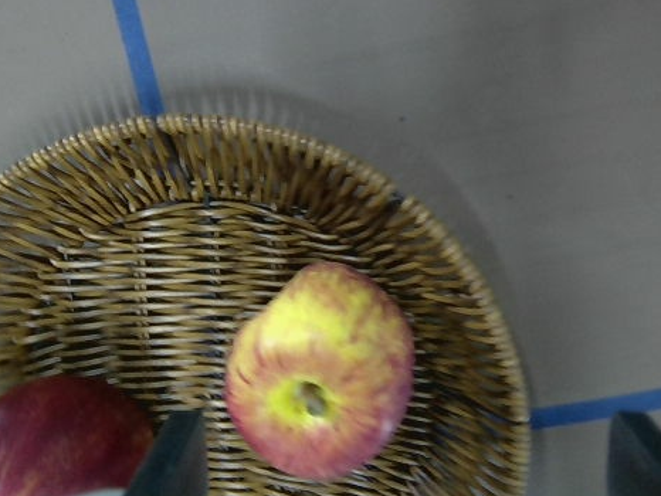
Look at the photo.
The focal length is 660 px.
Prompt: Please report the distance between the lens and the spot at pixel (339, 80). Answer in a sentence.
Response: The camera is separated from the spot at pixel (339, 80) by 0.266 m.

Prompt: Where in the image can you see an apple?
Response: (321, 369)

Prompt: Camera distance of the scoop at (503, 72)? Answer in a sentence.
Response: There isn't a scoop in this view.

Prompt: What's the distance to the spot at pixel (399, 491) from the camera position? Answer in a sentence.
Response: In camera coordinates, the spot at pixel (399, 491) has a depth of 0.300 m.

